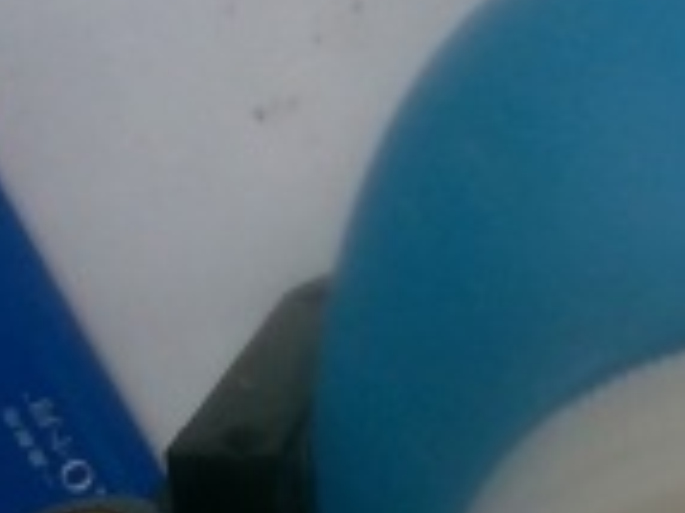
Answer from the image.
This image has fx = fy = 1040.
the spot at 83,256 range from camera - 25.1 centimeters.
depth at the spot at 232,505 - 9.0 centimeters.
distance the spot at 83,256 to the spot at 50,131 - 2.8 centimeters.
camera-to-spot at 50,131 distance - 24.6 centimeters.
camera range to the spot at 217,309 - 24.7 centimeters.
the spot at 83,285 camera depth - 25.3 centimeters.
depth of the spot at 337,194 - 23.3 centimeters.
